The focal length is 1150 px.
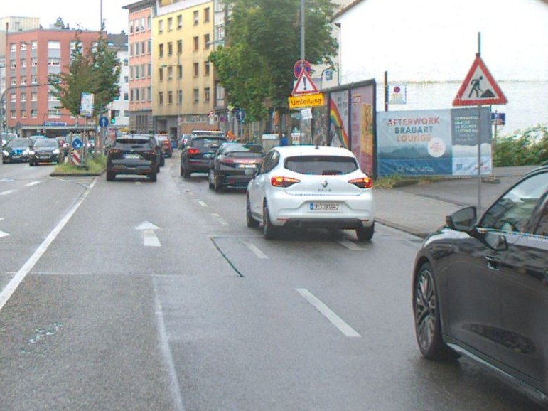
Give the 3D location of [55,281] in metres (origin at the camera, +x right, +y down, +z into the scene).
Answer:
(-2.32, 0.77, 12.09)

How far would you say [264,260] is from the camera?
15.0 m

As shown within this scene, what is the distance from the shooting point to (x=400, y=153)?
3365cm

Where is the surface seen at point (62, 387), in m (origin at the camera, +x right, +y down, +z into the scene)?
(-1.31, 1.07, 7.06)

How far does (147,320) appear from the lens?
388 inches

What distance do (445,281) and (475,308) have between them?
0.75 meters

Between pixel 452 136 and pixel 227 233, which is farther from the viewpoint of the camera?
pixel 452 136

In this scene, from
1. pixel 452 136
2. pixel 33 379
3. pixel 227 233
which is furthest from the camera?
pixel 452 136

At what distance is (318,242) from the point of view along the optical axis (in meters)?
17.9

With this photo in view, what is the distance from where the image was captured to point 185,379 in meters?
7.50

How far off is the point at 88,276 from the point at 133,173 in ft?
91.7

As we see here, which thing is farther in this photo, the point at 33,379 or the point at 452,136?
the point at 452,136

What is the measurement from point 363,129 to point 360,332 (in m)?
26.7

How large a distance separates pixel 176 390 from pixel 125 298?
417cm

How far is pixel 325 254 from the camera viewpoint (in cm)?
1773

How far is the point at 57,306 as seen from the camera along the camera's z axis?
10.5 metres

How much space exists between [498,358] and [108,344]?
301 cm

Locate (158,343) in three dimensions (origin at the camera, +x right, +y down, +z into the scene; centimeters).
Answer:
(-88, 100, 875)

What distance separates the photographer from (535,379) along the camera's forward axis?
21.2 feet

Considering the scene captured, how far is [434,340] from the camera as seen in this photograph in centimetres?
838

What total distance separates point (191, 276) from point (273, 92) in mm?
27244

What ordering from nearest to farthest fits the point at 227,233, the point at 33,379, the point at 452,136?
the point at 33,379 < the point at 227,233 < the point at 452,136
